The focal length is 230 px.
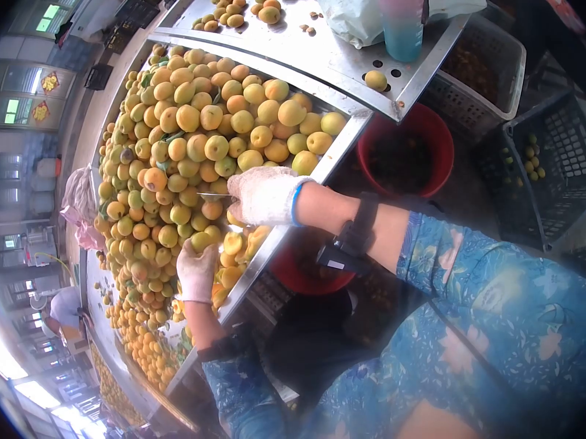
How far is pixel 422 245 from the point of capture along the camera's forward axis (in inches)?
8.39

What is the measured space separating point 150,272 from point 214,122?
42.1 cm

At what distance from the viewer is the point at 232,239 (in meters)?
0.448

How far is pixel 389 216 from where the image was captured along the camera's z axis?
231mm

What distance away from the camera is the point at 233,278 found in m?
0.441

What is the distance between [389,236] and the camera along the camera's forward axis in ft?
0.746

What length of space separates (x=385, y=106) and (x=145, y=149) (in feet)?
1.512

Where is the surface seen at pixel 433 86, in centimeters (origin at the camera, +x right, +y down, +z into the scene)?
(38.1, -36.2, 45.2)

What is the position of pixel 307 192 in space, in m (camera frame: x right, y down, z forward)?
(0.016, -0.030, 0.248)

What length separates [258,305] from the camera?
61.4 cm

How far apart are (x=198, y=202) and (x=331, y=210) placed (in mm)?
323

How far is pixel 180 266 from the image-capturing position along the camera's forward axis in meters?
0.348

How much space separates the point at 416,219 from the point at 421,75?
24.3 centimetres

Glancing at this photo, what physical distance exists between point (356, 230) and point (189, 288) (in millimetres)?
265

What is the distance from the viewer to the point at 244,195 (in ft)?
0.901

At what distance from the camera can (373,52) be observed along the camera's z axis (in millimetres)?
328

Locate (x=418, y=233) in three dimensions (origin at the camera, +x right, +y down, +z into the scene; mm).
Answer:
(134, 15, 216)
